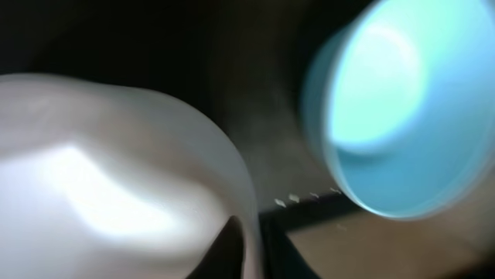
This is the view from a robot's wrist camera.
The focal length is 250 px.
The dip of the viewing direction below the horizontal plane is 68°.
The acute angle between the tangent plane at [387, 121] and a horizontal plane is 2°.
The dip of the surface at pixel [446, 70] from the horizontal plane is 61°.
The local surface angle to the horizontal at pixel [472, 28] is 65°.
